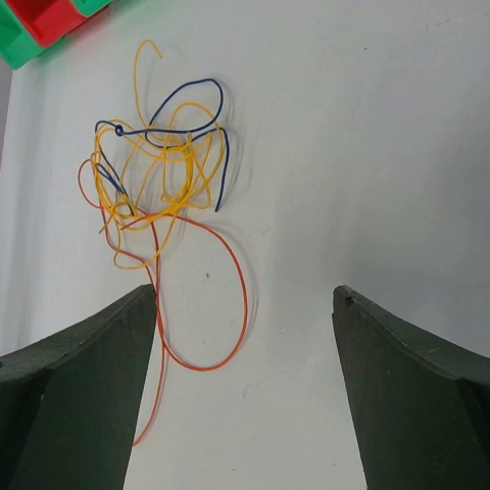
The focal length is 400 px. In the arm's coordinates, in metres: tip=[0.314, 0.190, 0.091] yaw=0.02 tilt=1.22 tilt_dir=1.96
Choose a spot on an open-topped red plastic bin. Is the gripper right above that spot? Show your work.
Open-topped red plastic bin: pixel (48, 19)
Going straight down, the gripper lands at: (349, 299)
Gap right in the picture ≈ -0.317 m
Gap up in the picture ≈ 0.317 m
Picture right, in the arm's axes = (cos(yaw), sin(yaw)) = (cos(0.02), sin(0.02)) = (1.000, 0.020)
Picture up, in the arm's axes = (-sin(yaw), cos(yaw)) = (-0.020, 1.000)
Move = gap right × picture right + gap up × picture up = -0.317 × (1.000, 0.020) + 0.317 × (-0.020, 1.000) = (-0.323, 0.311) m
New position = tip + move = (0.314, 0.190) + (-0.323, 0.311) = (-0.009, 0.501) m
Length of the move = √((-0.323)² + 0.311²) = 0.448 m
Lined up (within 0.02 m)? 0.448 ≥ 0.02, so no
